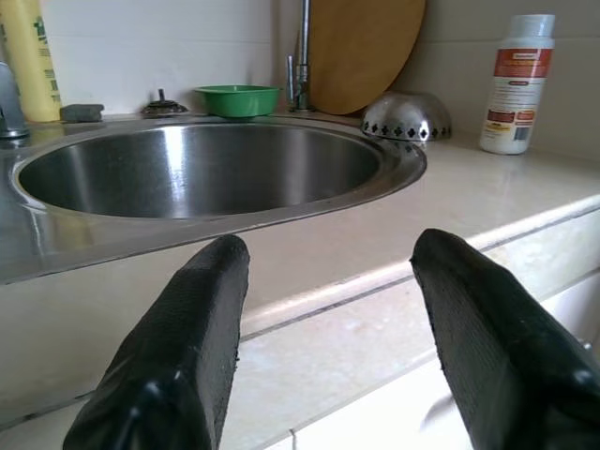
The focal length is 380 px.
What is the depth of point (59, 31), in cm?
53.5
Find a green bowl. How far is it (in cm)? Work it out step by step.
Location: (238, 100)
Opposite edges: (204, 101), (277, 101)
Size in the image = 277 - 204 = 73 px
Real size ≈ 11.7 cm
Distance = focal length × real size / size in the image = 380 × 11.7 / 73 = 60.9 cm
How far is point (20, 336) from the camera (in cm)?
12.5
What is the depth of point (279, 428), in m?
0.18
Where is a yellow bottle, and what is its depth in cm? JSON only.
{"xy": [23, 33], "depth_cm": 48.3}
